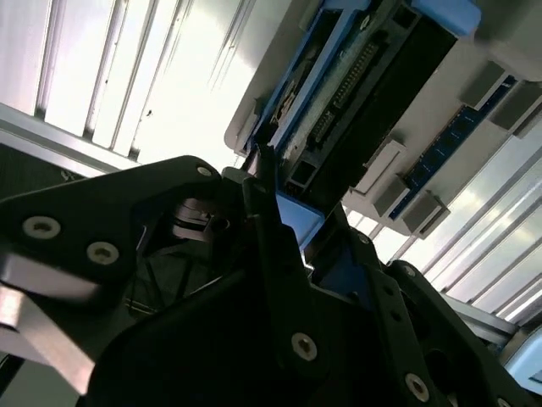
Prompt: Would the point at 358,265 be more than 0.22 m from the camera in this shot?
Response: no

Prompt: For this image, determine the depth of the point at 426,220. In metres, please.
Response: I'd say 0.295 m.

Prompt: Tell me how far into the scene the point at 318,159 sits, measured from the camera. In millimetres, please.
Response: The depth is 113 mm.

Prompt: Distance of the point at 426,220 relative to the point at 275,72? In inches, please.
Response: Looks like 7.1 in.

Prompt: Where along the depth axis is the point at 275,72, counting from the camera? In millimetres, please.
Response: Estimated at 258 mm.

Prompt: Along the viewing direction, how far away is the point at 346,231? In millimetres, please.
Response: Roughly 127 mm from the viewpoint.

